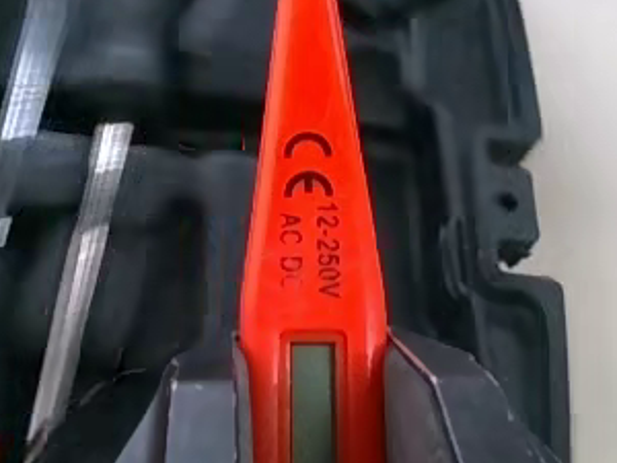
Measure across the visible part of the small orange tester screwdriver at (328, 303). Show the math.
Actual size: about 1.6 cm
Endpoints: (243, 305), (382, 303)
Size in pixels = sqrt((382 - 243)^2 + (305 - 303)^2) = 139 px
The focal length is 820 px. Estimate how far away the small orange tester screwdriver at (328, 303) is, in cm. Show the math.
Depth = focal length * actual size / size in pixels = 820 * 1.6 / 139 = 9.4 cm
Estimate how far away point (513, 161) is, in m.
0.182
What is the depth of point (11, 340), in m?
0.164
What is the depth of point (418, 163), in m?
0.193
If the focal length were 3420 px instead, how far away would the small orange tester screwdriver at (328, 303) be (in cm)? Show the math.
Depth = focal length * actual size / size in pixels = 3420 * 1.6 / 139 = 39.4 cm
